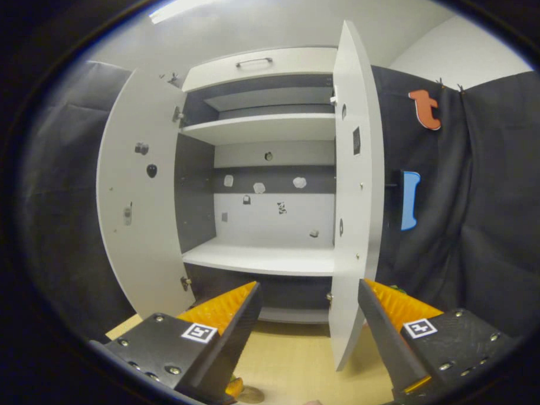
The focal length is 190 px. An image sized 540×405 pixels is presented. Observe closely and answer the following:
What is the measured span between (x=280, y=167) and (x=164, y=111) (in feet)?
1.612

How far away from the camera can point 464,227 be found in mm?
623

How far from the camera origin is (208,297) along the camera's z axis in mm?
624

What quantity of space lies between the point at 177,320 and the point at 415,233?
1006 mm

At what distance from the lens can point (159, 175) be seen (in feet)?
1.487

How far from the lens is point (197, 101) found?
574 mm

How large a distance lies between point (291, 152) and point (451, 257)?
1.131 metres

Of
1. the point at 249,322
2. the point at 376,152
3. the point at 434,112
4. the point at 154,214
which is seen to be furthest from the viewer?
the point at 434,112

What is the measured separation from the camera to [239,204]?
0.793m

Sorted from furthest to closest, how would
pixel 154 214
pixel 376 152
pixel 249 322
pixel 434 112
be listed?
pixel 434 112 > pixel 154 214 > pixel 376 152 > pixel 249 322

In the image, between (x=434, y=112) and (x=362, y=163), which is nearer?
(x=362, y=163)

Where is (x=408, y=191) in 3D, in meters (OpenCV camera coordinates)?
(0.632, -0.062, 0.704)

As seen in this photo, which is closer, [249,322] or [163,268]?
[249,322]

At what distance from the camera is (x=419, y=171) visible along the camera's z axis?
2.231ft

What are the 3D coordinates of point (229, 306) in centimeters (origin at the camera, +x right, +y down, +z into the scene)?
(-3.1, 7.8, 10.8)

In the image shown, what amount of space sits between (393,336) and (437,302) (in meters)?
1.396

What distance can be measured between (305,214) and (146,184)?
1.904ft

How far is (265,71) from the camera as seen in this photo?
1.400 ft

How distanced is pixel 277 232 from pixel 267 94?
62.0 cm

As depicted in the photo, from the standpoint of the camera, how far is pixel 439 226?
26.30 inches

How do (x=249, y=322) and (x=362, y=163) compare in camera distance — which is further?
(x=362, y=163)

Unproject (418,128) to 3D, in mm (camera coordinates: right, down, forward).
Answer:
(698, -425, 648)

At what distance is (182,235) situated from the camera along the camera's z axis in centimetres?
57.3
